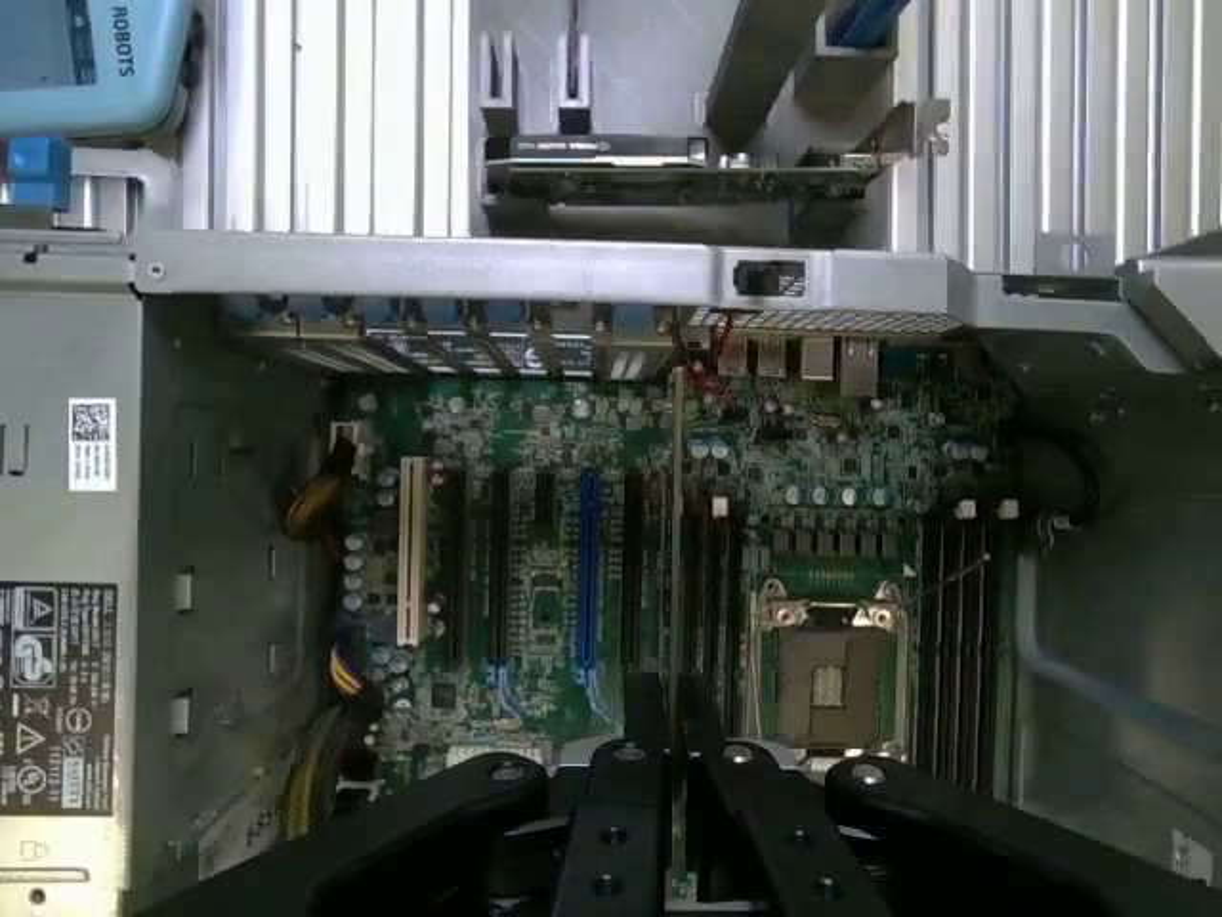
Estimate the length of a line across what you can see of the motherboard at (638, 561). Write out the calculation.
Physical size ≈ 27.2 cm
Edges: (343, 581), (920, 543)
Size in pixels = √((920 − 343)² + (581 − 543)²) = 578 px
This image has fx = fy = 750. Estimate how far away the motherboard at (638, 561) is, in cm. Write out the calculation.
Distance from the camera = focal length × physical size / size in pixels = 750 × 27.2 / 578 = 35.3 cm
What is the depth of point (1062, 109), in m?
0.383
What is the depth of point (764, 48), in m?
0.298
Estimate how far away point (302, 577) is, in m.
0.323
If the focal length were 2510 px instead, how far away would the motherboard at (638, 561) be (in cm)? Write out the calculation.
Distance from the camera = focal length × physical size / size in pixels = 2510 × 27.2 / 578 = 118.1 cm
